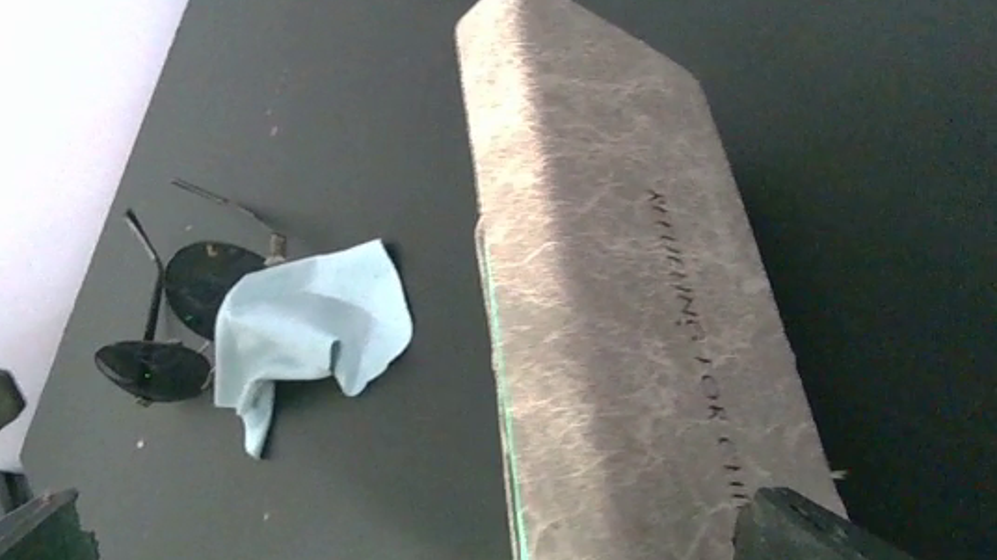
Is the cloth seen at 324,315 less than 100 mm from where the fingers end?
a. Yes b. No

b. No

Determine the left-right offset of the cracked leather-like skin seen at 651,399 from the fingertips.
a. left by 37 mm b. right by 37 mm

b. right by 37 mm

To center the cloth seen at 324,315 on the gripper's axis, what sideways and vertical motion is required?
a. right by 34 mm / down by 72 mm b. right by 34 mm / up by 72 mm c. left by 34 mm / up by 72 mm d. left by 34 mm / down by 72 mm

d. left by 34 mm / down by 72 mm

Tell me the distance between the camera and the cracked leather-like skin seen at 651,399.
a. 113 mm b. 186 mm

a. 113 mm

